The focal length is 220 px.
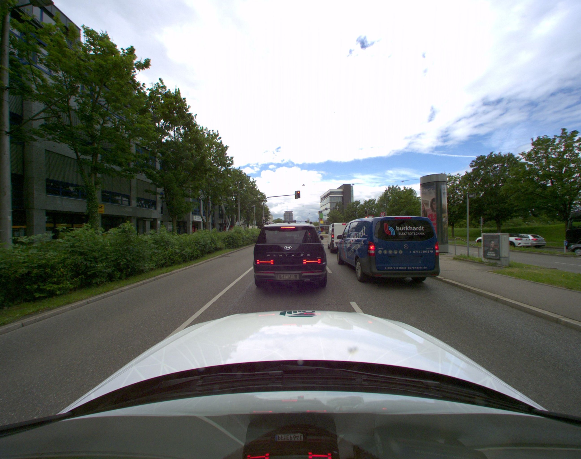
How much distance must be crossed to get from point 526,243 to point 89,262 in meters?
30.7

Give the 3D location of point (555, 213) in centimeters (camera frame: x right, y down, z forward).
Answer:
(3022, -174, 2518)

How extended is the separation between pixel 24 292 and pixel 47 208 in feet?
43.0

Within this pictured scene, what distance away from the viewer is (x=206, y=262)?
38.3 feet

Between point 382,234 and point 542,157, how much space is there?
3075 cm

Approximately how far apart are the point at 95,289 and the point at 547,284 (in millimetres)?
11535

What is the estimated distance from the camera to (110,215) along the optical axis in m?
19.7

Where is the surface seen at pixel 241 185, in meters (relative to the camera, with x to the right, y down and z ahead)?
(-10.64, -8.44, 43.35)

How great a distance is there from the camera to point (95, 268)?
5.95 meters

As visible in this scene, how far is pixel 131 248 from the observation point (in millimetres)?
7316

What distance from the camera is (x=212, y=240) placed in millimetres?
14689

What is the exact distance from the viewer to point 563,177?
20651 mm

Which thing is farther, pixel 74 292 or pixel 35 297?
pixel 74 292

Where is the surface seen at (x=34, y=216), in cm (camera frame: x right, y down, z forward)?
(-1542, -69, 1288)

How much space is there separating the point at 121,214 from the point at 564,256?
3510cm

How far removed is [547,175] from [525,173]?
1972 millimetres

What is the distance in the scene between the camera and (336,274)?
23.9 feet

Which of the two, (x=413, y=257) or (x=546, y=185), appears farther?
(x=546, y=185)

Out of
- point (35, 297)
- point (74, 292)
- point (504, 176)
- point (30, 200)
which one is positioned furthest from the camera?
point (504, 176)

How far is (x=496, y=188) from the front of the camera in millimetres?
30681

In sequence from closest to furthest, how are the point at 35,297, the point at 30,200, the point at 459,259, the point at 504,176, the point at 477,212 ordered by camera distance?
the point at 35,297
the point at 459,259
the point at 30,200
the point at 504,176
the point at 477,212

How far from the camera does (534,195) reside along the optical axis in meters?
24.3

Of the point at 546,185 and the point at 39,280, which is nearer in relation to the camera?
the point at 39,280
